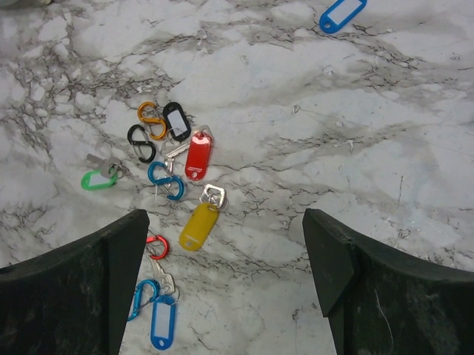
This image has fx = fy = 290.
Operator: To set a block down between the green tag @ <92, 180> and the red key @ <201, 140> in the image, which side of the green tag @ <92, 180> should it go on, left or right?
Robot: right
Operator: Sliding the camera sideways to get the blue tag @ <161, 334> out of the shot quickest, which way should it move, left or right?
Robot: right
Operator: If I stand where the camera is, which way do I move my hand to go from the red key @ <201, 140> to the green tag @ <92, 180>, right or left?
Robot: left
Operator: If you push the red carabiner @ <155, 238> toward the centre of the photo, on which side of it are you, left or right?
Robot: left
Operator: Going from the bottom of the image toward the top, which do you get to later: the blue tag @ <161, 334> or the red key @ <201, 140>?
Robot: the red key
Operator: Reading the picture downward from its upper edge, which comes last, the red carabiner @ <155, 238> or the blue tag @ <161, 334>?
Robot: the blue tag
